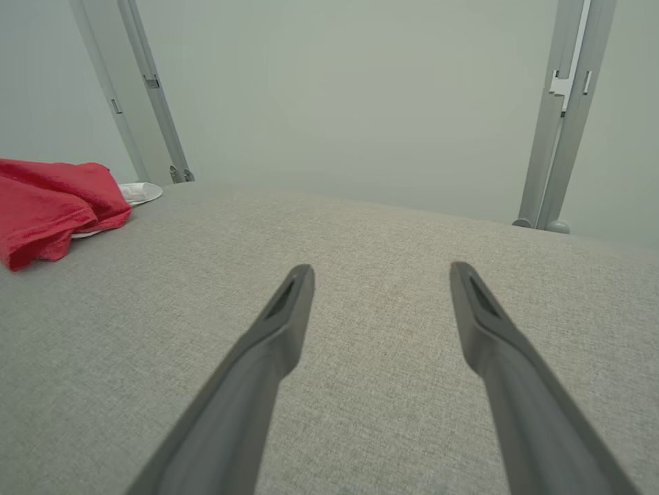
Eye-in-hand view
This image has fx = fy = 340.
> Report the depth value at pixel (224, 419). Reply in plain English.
Somewhere near 63mm.
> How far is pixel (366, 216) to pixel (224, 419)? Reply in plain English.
I'd say 373mm.
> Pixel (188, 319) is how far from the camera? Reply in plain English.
That's 293mm.
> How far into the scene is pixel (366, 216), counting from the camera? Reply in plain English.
That's 424mm.
